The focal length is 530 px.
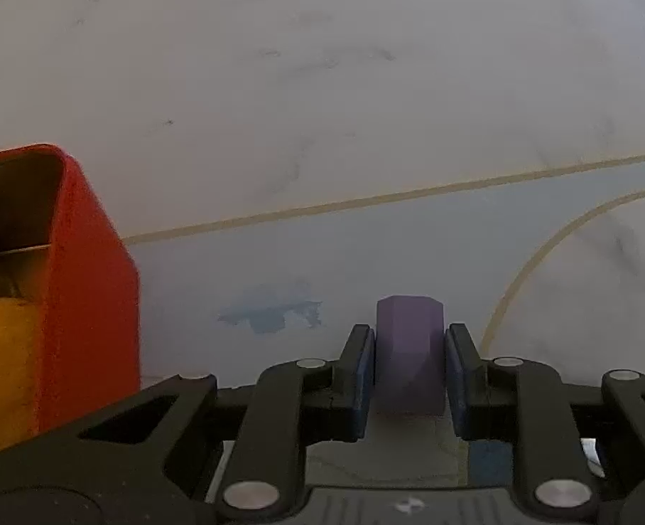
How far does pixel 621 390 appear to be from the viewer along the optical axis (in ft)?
0.282

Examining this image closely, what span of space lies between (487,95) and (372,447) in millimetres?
173

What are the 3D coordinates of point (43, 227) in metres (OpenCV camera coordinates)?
(-0.106, -0.010, 0.181)

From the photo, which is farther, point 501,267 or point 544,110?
point 544,110

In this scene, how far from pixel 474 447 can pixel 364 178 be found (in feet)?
0.376

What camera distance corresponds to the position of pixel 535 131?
8.92 inches

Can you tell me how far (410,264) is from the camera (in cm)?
19.5

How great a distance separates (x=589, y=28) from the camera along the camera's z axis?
0.271 m

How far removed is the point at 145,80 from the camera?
0.836 feet

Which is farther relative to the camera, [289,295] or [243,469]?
[289,295]

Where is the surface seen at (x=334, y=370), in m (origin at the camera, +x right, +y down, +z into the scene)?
(0.002, 0.024, 0.115)

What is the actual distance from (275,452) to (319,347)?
10.6 centimetres

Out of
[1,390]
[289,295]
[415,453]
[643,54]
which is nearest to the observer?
[1,390]

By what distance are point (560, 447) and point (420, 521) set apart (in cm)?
2.7

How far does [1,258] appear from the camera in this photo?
19.1cm

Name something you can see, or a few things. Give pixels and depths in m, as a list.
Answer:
- white marble table (414, 36): 0.265 m
- small purple faceted block (409, 353): 0.144 m
- open red tin box (91, 278): 0.149 m

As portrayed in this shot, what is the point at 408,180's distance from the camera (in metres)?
0.215

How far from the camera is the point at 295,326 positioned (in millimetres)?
184
